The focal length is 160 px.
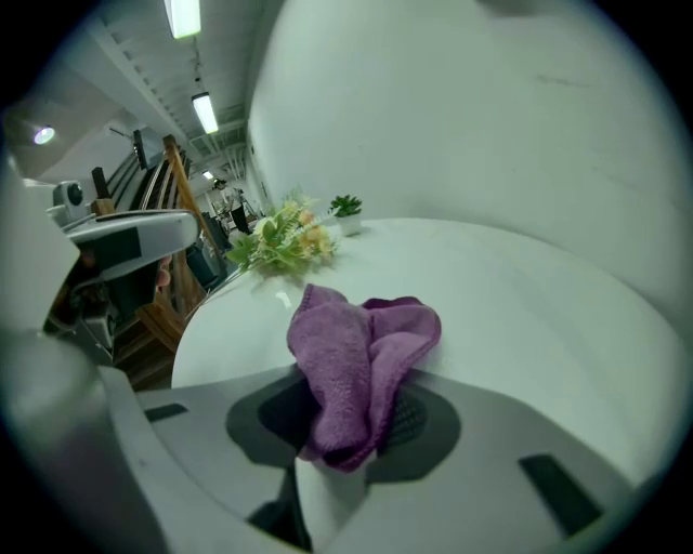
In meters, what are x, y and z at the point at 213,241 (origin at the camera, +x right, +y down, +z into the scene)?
(-2.056, -0.572, 2.043)

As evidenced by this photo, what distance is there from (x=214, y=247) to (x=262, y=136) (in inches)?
65.88

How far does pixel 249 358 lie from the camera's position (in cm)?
15.1

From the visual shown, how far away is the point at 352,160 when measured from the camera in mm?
585

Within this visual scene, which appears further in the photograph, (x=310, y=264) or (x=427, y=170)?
(x=427, y=170)

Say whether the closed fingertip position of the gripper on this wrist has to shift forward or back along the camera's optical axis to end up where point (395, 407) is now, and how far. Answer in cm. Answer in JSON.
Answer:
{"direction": "back", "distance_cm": 3.5}

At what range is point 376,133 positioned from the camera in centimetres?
42.8

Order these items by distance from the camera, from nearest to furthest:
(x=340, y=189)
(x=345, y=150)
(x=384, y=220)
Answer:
(x=384, y=220) → (x=345, y=150) → (x=340, y=189)

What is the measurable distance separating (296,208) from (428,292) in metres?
0.256

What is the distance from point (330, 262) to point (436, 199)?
0.350 metres

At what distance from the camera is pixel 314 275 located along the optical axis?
0.256 m

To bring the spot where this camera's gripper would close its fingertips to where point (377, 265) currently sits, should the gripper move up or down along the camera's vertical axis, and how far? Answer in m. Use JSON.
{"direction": "up", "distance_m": 0.074}

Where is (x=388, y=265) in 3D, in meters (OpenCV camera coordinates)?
(0.059, -0.021, 0.241)

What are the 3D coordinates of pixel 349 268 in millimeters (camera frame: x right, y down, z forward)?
(0, -16, 254)

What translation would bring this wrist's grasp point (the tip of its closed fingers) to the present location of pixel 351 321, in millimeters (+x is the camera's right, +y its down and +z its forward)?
(8, -29, -15)

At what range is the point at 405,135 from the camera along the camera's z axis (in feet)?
1.178

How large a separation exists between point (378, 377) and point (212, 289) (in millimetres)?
2490

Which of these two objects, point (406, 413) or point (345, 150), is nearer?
point (406, 413)

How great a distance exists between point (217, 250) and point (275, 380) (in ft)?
9.298

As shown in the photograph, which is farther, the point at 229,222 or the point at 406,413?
the point at 229,222

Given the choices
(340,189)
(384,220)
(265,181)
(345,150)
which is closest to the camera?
(384,220)

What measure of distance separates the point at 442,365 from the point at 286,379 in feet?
0.382

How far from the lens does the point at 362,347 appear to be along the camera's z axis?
8.4 cm

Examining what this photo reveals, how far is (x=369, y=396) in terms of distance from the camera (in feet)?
0.252

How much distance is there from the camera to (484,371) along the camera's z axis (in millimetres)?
98

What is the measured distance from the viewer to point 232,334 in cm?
18.3

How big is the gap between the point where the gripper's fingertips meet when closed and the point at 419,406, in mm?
62
